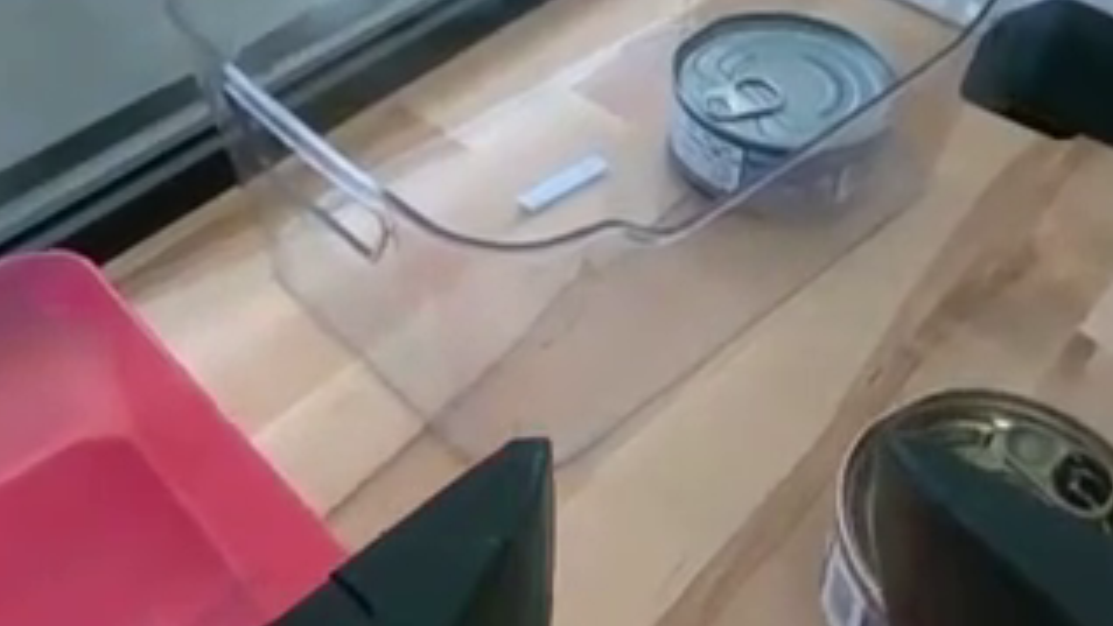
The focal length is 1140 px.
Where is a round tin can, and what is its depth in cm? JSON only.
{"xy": [775, 71], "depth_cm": 43.1}
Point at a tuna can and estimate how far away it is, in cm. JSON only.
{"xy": [1034, 449], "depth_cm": 27.2}
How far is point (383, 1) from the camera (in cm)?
48.1
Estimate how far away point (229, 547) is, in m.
0.32
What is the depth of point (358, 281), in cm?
34.1
